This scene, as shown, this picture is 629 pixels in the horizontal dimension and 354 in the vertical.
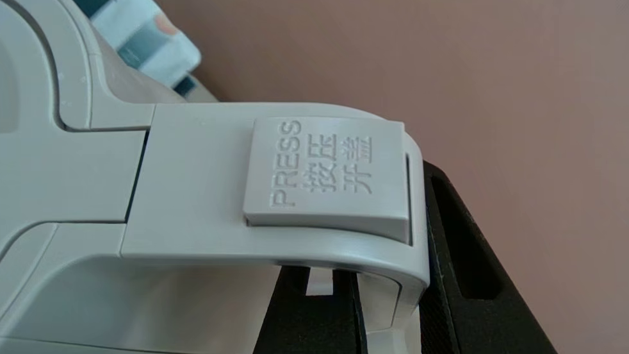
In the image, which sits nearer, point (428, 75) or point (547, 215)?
point (428, 75)

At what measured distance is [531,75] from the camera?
0.305m

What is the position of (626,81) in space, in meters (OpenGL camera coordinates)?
(0.229, 0.070, -0.283)

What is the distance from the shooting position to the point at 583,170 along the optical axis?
341 millimetres

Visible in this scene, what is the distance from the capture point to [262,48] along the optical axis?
0.375 meters

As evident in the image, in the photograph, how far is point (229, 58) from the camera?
395 millimetres

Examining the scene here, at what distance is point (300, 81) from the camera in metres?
0.385

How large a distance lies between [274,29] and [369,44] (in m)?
0.084

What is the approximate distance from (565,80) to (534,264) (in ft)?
0.736

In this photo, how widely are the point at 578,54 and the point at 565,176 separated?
0.116m

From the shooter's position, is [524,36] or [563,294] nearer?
[524,36]

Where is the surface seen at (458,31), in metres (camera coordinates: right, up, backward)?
(0.109, 0.110, -0.303)

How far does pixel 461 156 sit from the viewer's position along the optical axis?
14.82 inches

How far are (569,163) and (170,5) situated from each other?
375 mm

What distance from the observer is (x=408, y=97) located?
356 millimetres

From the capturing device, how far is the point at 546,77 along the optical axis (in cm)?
30.2

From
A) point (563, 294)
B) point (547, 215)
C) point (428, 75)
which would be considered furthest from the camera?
point (563, 294)

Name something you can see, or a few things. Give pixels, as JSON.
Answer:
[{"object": "raised button", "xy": [327, 174]}, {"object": "kettle", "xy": [98, 223]}]
